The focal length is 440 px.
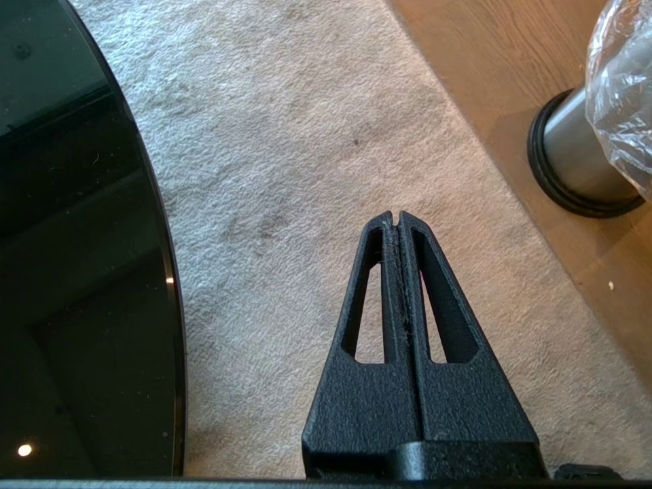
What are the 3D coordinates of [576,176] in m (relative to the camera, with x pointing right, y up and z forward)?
(0.388, 0.105, 0.667)

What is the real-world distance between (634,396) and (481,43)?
63.6cm

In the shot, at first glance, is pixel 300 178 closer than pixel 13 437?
No

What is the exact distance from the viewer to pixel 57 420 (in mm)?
241

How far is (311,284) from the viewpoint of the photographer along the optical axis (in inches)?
27.24

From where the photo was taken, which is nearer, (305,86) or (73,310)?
(73,310)

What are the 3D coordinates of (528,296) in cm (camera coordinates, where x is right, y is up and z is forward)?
(31.7, -8.2, 67.9)

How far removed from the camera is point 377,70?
0.77m

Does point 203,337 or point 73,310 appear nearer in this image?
point 73,310

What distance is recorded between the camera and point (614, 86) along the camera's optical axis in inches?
18.45

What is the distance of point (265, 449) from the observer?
0.65 meters

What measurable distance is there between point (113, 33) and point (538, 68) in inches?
29.15

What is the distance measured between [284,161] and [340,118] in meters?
0.12

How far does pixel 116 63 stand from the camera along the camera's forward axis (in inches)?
30.74

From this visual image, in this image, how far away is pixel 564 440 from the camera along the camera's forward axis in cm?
63.2

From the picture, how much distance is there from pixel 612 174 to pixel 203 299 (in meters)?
0.63

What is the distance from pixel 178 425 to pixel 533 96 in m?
0.76

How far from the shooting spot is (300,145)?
74.1 cm

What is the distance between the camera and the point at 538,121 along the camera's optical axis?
2.375ft

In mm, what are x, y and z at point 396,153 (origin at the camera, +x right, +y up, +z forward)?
(117, 149, 734)

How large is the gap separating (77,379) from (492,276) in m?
0.59
